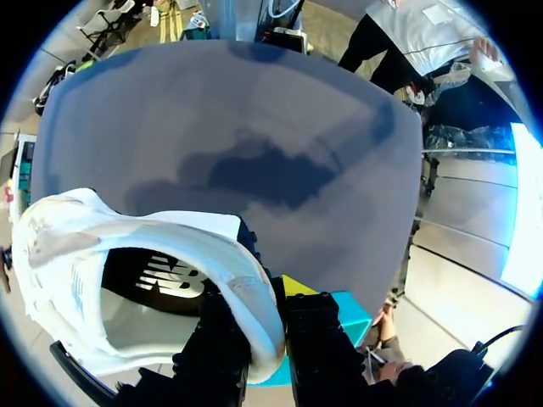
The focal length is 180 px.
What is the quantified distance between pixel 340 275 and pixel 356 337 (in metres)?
0.201

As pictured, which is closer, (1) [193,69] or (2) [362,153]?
(1) [193,69]

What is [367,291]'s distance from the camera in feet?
1.607

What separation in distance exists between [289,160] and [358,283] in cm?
42.1

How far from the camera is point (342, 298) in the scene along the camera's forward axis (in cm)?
43.2

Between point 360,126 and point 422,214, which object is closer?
point 360,126

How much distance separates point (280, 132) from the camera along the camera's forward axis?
374 mm

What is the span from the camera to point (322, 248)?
0.432 metres

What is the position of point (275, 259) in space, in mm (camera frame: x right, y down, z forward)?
(13, 122, 416)

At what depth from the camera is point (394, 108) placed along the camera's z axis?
0.409 m

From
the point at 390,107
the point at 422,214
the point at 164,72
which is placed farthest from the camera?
the point at 422,214

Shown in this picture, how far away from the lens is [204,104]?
337 millimetres

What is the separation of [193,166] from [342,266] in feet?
1.498

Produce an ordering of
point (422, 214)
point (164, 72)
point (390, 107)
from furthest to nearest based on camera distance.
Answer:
point (422, 214), point (390, 107), point (164, 72)

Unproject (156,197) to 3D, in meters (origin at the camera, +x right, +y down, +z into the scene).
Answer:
(-0.259, -0.024, 0.352)

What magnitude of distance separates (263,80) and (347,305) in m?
0.607

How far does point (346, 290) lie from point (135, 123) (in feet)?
2.446

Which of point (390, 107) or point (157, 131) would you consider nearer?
point (157, 131)

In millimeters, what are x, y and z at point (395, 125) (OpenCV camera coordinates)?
(398, -261, 418)

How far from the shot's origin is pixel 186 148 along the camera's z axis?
34.8 cm

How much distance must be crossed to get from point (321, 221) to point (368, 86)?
433 mm

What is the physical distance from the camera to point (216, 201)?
376 millimetres

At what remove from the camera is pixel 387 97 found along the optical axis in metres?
0.400
